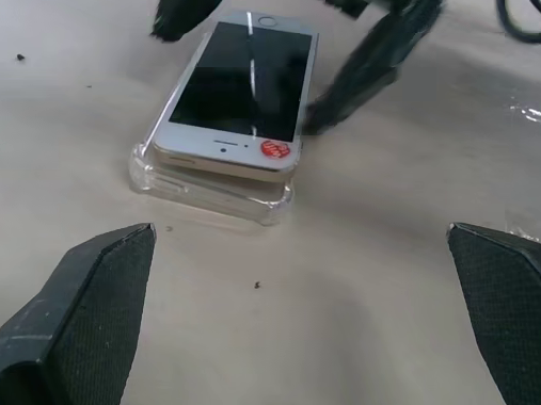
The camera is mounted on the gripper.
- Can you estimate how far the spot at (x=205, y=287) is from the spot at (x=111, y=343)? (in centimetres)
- About 5.7 centimeters, straight-line.
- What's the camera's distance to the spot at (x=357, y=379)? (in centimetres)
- It's 11.6 centimeters away.
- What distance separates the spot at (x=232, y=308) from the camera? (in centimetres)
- I'd say 12.5 centimeters.
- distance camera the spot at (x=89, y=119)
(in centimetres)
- It's about 17.3 centimeters away.
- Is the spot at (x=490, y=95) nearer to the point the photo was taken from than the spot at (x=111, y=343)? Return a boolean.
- false
